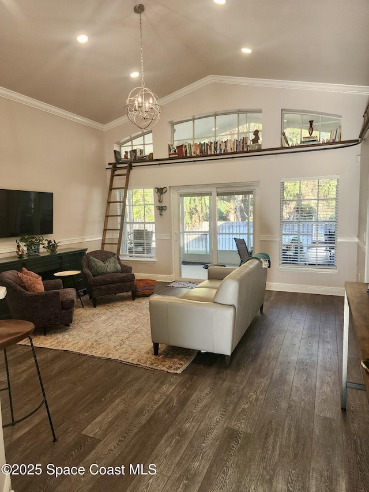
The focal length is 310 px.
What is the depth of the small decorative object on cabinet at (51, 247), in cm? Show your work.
Endpoints: (42, 246), (58, 246)
Actual size ≈ 27.2 cm
Apparent size = 58 - 42 = 16 px
Distance = focal length × actual size / apparent size = 310 × 27.2 / 16 = 527.0 cm
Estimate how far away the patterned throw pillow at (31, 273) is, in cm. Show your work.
Endpoints: (21, 269), (41, 279)
Actual size ≈ 29.2 cm
Apparent size = √((41 - 21)² + (279 - 269)²) = 22 px
Distance = focal length × actual size / apparent size = 310 × 29.2 / 22 = 411.5 cm
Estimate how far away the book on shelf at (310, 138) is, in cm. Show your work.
Endpoints: (302, 139), (318, 137)
Actual size ≈ 28.4 cm
Apparent size = √((318 - 302)² + (139 - 137)²) = 16 px
Distance = focal length × actual size / apparent size = 310 × 28.4 / 16 = 550.2 cm
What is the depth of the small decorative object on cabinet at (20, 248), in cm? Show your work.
Endpoints: (19, 240), (19, 258)
Actual size ≈ 28.2 cm
Apparent size = 258 - 240 = 18 px
Distance = focal length × actual size / apparent size = 310 × 28.2 / 18 = 485.7 cm
